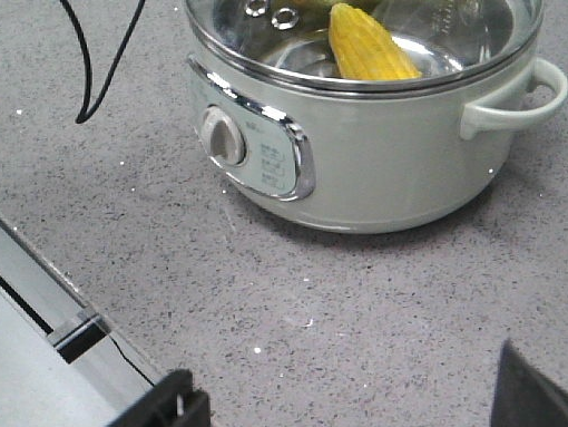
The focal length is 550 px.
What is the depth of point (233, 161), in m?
0.361
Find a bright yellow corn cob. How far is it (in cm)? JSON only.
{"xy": [366, 52], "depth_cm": 40.5}
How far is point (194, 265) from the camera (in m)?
0.398
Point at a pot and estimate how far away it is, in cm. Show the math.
Position in the image: (339, 155)
Edge pixels: (193, 116), (550, 116)
Size in pixels = 550 − 193 = 357 px
Real size ≈ 23.2 cm
Distance = focal length × real size / size in pixels = 550 × 23.2 / 357 = 35.7 cm
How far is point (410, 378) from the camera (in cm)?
34.5
